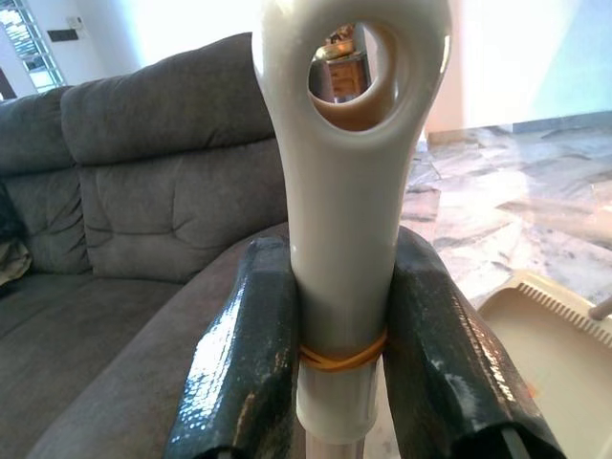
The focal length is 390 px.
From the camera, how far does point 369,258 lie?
0.070 m

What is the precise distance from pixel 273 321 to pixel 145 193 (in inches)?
38.28

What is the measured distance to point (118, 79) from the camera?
911 millimetres

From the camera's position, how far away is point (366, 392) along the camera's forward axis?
9.3 cm

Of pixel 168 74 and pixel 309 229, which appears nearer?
pixel 309 229

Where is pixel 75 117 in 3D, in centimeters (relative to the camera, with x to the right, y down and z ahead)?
(-57.8, -28.1, 97.3)

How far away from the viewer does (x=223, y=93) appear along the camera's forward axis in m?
0.820

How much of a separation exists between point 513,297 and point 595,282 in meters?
0.824

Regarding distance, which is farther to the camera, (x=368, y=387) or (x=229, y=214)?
(x=229, y=214)

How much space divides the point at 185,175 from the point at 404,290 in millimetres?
880

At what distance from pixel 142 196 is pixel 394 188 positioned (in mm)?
983

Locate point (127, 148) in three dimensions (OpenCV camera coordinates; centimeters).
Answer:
(-43.4, -19.6, 94.6)

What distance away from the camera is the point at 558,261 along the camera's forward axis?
1318mm

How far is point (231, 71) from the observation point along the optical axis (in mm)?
808

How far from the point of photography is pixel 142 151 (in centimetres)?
93.7

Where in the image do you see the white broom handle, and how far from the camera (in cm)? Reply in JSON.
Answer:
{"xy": [349, 191], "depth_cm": 6.2}

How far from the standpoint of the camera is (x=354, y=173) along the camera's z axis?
61 mm

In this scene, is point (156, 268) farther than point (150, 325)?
Yes
